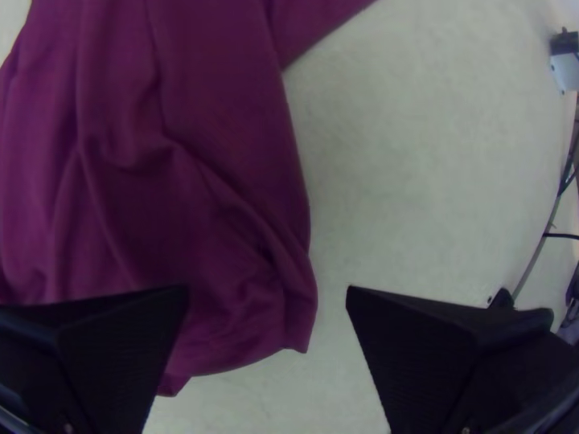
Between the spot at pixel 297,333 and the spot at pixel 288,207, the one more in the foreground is the spot at pixel 288,207.
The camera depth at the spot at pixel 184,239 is 12.3 cm.
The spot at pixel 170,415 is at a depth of 17.2 cm.
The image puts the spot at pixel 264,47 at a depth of 11.9 cm.
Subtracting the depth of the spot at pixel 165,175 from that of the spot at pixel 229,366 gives 4.0 cm.
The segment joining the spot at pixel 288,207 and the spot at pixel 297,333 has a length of 8.4 cm.
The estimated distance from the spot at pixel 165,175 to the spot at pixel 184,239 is 3.1 cm.
